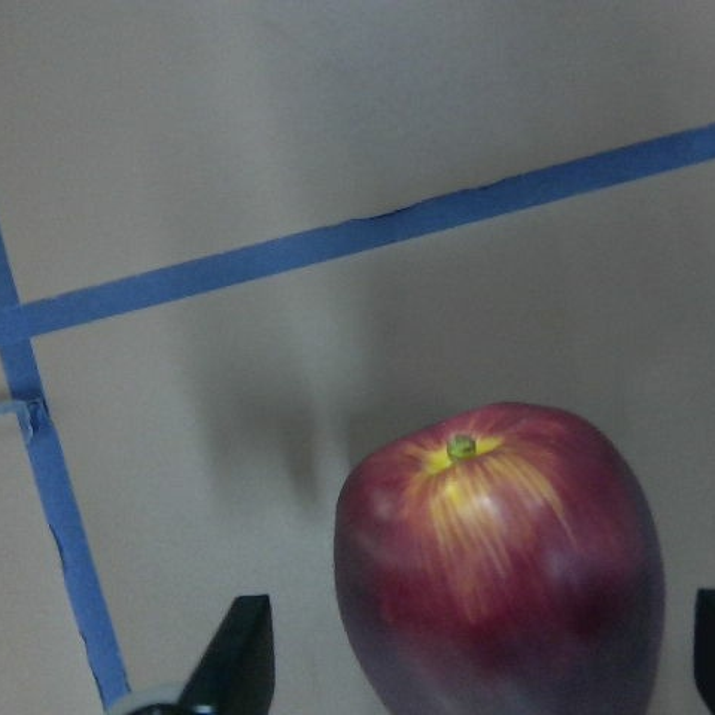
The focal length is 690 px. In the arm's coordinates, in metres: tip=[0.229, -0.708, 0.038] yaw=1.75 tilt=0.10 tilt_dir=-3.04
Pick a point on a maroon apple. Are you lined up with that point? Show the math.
Maroon apple: at (499, 569)
Where the gripper would land: (479, 607)
Error right in the picture: about 0.005 m
Error up in the picture: about 0.009 m
Picture right, in the arm's axes = (cos(yaw), sin(yaw)) = (cos(1.75), sin(1.75)) = (-0.178, 0.984)
Picture up, in the arm's axes = (-sin(yaw), cos(yaw)) = (-0.984, -0.178)
Move = error right * picture right + error up * picture up = 0.005 * (-0.178, 0.984) + 0.009 * (-0.984, -0.178) = (-0.010, 0.003) m
Target = tip + move = (0.229, -0.708) + (-0.010, 0.003) = (0.219, -0.705) m
Length of the move = sqrt((-0.010)^2 + 0.003^2) = 0.010 m
Lined up (within 0.02 m)? 0.010 < 0.02, so yes
